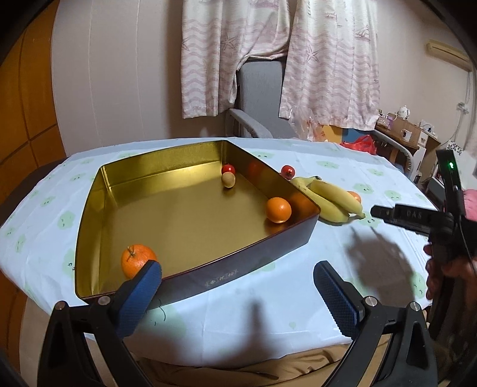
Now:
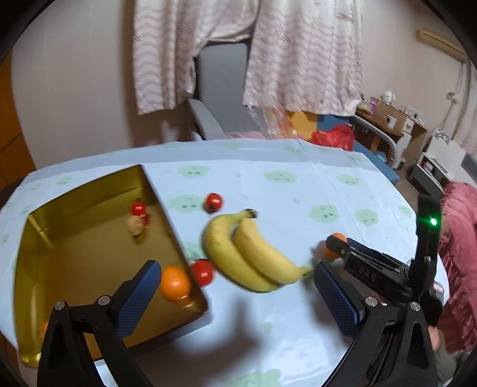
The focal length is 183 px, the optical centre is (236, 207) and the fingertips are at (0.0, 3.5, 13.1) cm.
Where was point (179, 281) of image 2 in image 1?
[285, 206]
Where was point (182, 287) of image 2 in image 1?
[287, 210]
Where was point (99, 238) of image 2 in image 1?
[184, 192]
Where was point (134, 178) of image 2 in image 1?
[214, 151]
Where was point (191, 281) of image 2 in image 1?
[292, 207]
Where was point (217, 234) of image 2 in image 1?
[301, 184]
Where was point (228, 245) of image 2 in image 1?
[310, 190]
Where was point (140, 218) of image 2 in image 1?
[234, 175]
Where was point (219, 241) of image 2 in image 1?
[304, 188]
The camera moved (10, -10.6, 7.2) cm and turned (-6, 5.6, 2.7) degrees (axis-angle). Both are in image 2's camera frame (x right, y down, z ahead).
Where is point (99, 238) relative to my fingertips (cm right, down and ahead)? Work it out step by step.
In image 1: (184, 192)
Lens distortion: too large to triangulate
Depth by eye ≈ 22.5 cm
Right of the camera ≈ -21.6 cm
Down from the camera ≈ 4.9 cm
Offset = (right, down, depth) − fingertips = (-21.6, 4.9, 22.5) − (0.0, 3.5, 13.1) = (-21.6, 1.4, 9.4) cm
Between the fingers? no
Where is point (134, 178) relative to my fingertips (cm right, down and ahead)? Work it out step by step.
In image 1: (214, 151)
Lens distortion: too large to triangulate
Depth by eye ≈ 29.5 cm
Right of the camera ≈ -18.9 cm
Down from the camera ≈ -5.3 cm
Offset = (right, down, depth) − fingertips = (-18.9, -5.3, 29.5) − (0.0, 3.5, 13.1) = (-18.9, -8.8, 16.4) cm
Between the fingers? no
